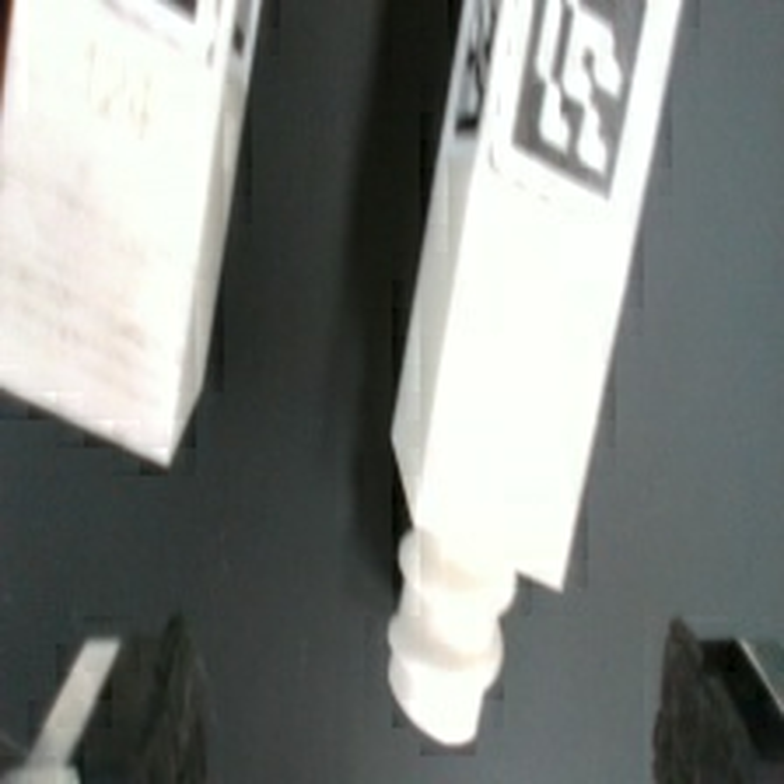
open gripper how much for the white leg near 446,635?
2.3 cm

How much distance separates the camera from the white leg near 446,635?
11.2 cm

